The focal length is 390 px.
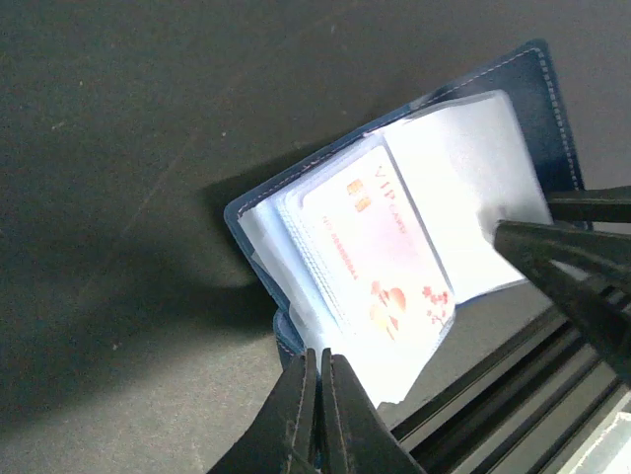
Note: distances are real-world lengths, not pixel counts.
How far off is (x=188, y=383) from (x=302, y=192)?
7.9 centimetres

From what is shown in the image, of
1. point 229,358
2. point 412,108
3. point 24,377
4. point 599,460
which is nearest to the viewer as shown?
point 24,377

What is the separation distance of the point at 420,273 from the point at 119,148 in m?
0.13

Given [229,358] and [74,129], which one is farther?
[229,358]

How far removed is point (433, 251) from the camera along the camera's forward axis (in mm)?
174

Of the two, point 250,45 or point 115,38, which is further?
point 250,45

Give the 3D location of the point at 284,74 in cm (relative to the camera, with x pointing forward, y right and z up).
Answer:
(15.7, -1.3, 6.7)

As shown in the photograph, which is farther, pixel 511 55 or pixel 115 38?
pixel 511 55

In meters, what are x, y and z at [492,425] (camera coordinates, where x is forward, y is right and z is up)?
(0.218, 0.100, -0.105)

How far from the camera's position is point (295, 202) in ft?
0.42

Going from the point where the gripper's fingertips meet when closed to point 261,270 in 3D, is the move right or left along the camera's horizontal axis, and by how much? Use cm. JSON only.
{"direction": "left", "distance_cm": 1.9}

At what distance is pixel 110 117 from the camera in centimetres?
12.7

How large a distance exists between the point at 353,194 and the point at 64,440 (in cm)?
12.5

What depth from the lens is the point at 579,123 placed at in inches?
10.29

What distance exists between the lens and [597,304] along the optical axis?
0.15 m

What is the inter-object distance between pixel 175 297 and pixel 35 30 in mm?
94

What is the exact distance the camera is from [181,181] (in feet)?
0.45

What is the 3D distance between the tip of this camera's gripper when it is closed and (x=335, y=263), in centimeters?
4.8

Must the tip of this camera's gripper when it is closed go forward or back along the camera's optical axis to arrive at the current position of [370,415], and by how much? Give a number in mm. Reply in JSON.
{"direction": "back", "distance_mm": 33}

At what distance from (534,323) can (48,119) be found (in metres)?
0.27

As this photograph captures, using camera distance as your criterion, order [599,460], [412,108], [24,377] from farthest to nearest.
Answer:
[599,460] > [412,108] > [24,377]

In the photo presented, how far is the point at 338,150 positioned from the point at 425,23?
0.304 ft

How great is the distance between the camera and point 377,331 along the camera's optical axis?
0.15m

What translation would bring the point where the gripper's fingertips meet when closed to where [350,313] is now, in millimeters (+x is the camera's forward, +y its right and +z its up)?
(43, 12, 7)

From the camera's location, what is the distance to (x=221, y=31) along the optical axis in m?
0.14

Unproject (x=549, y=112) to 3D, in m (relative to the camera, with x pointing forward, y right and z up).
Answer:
(0.159, 0.097, 0.053)

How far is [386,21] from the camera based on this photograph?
0.598 feet
